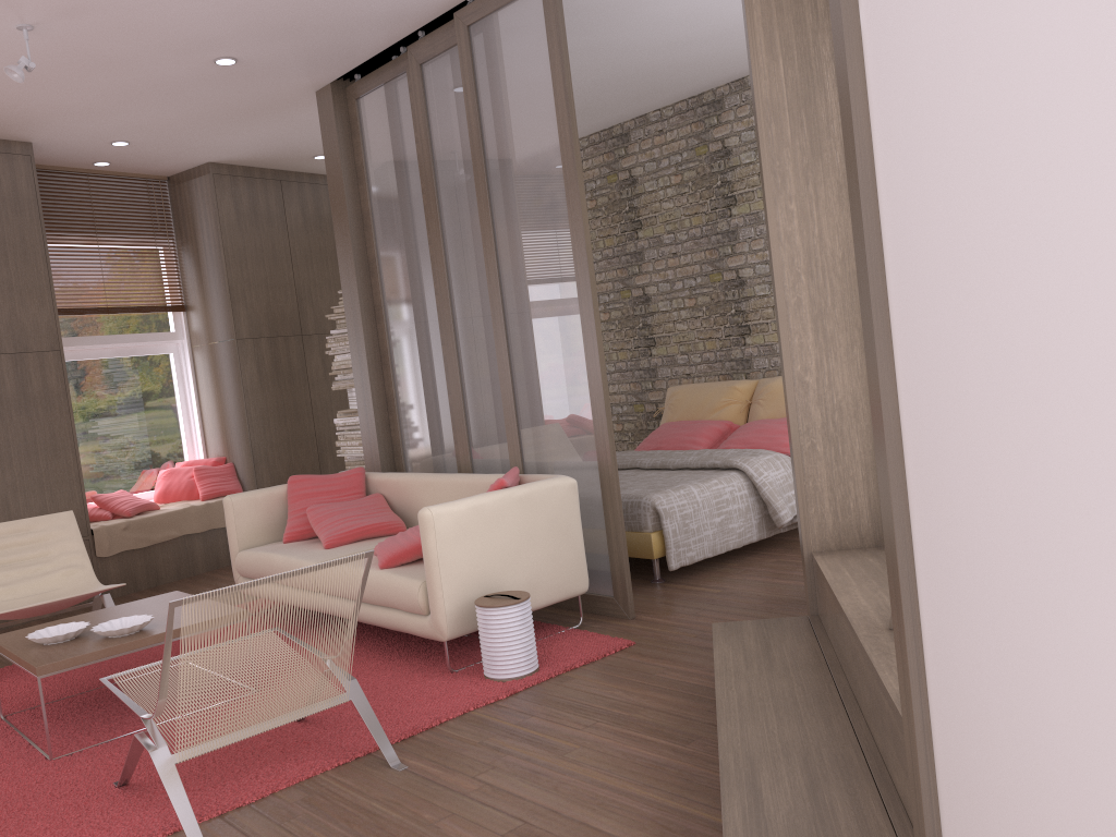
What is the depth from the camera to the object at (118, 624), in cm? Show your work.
Edges: (92, 630), (153, 616)
True size across the line of sight ≈ 26.4 cm
Size in pixels = √((153 − 92)² + (630 − 616)²) = 63 px
Focal length ≈ 970 px
Distance = focal length × true size ÷ size in pixels = 970 × 26.4 ÷ 63 = 406.5 cm
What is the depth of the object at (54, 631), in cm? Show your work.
Edges: (27, 638), (89, 626)
True size across the line of sight ≈ 27.2 cm
Size in pixels = √((89 − 27)² + (638 − 626)²) = 63 px
Distance = focal length × true size ÷ size in pixels = 970 × 27.2 ÷ 63 = 418.8 cm
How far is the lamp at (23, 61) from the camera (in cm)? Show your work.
Edges: (32, 25), (15, 81)
True size across the line of sight ≈ 28.5 cm
Size in pixels = √((32 − 15)² + (81 − 25)²) = 59 px
Distance = focal length × true size ÷ size in pixels = 970 × 28.5 ÷ 59 = 468.6 cm
